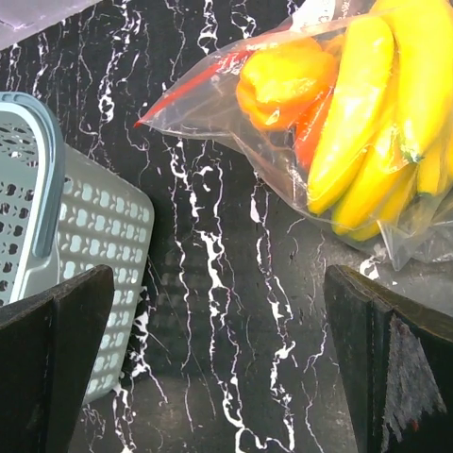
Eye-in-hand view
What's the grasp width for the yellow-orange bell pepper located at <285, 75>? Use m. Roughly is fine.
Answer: 0.08 m
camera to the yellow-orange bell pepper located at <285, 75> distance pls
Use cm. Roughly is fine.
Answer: 28 cm
